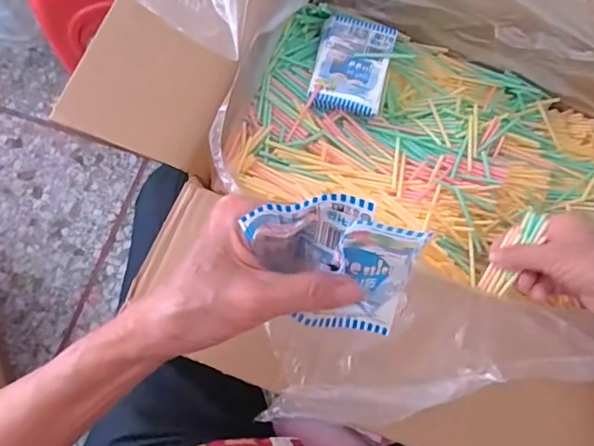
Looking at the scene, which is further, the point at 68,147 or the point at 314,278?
the point at 68,147

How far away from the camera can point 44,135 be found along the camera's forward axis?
1.159 meters

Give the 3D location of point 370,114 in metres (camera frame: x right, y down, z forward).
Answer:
(0.071, -0.105, 0.486)

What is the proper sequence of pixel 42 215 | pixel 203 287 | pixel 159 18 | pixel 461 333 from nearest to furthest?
pixel 203 287
pixel 461 333
pixel 159 18
pixel 42 215

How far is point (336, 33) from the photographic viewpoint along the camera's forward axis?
0.516 m

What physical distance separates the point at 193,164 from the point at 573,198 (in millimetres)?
394

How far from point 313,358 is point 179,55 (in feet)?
0.902

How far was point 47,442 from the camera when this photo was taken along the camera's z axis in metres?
0.277

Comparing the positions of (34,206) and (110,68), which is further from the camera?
(34,206)

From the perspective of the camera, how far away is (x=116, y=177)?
1.138 m

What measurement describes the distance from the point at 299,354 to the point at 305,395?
34 millimetres

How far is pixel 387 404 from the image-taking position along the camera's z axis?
0.343 metres

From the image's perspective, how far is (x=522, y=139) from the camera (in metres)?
0.552

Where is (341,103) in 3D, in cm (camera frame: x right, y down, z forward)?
(4.3, -11.6, 49.1)

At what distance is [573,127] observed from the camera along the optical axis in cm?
56.0

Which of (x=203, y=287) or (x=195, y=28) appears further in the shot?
(x=195, y=28)

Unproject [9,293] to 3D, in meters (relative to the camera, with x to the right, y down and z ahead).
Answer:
(-0.613, 0.150, 1.073)

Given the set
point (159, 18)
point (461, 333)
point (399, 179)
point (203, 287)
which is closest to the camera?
point (203, 287)

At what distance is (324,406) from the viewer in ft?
1.116

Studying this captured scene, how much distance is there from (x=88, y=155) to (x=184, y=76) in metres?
0.810

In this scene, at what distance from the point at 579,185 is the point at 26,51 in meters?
1.251

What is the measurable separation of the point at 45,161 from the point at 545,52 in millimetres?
1058

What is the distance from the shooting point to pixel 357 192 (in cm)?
47.0
